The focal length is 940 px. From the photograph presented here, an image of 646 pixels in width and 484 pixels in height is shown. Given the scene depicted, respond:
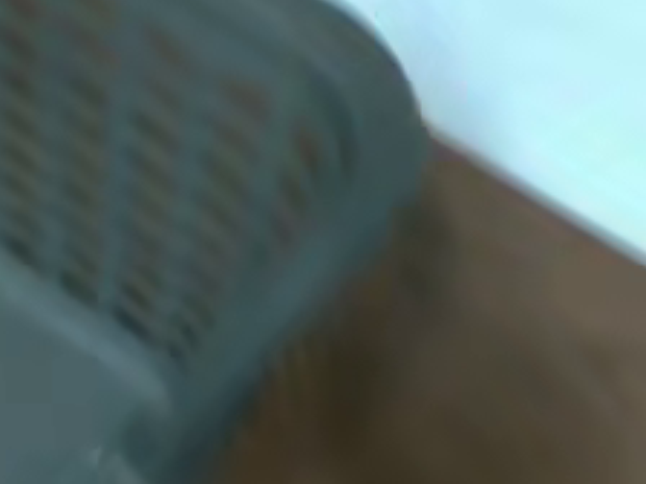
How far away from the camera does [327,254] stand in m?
0.288

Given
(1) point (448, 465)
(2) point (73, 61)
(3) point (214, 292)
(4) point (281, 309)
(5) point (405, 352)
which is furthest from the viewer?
(5) point (405, 352)

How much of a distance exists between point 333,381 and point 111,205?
0.180m

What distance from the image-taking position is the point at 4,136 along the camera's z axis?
0.463 m

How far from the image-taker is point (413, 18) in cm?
61.1

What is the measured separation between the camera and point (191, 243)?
17.16 inches

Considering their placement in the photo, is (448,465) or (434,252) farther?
(434,252)

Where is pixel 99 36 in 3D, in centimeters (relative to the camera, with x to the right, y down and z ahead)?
(-8.5, -8.0, 38.0)

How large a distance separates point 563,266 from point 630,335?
66mm

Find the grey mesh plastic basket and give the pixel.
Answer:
(125, 145)

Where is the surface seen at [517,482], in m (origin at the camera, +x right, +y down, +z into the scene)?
(0.114, 0.141, 0.540)

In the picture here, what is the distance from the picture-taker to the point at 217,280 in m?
0.439

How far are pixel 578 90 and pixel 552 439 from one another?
0.712 feet

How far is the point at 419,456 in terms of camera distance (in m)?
0.541

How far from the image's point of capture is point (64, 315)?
1.719 ft

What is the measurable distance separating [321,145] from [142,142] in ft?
0.333

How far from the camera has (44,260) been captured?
518 mm

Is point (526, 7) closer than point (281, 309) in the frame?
No
